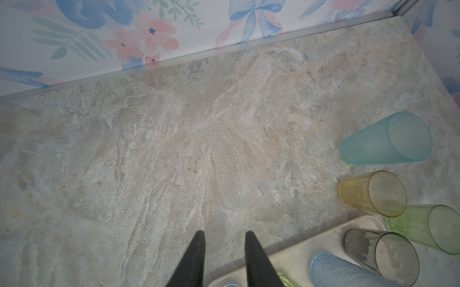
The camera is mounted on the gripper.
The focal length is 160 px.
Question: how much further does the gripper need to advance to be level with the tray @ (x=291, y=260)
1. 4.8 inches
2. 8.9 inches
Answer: 1

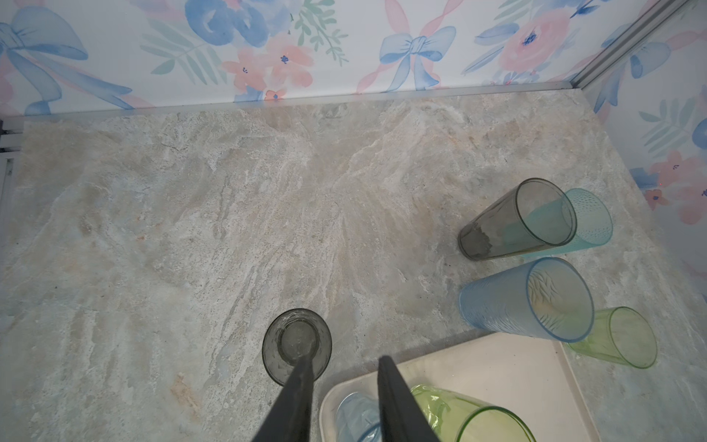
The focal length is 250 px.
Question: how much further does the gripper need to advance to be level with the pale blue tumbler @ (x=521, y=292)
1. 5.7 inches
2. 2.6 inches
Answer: 1

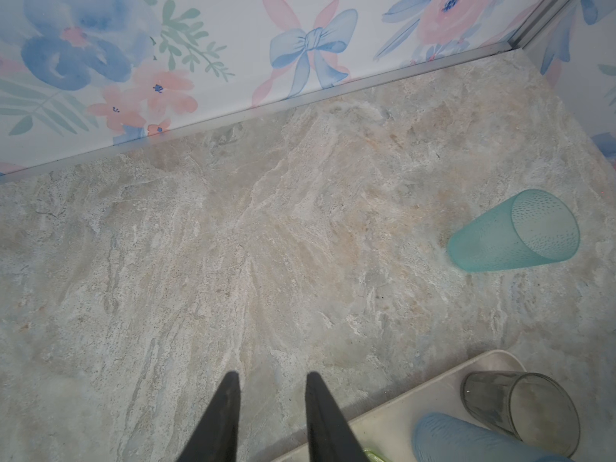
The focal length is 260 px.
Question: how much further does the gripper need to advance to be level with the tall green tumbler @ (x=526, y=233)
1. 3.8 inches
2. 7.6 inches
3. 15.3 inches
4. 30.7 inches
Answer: 2

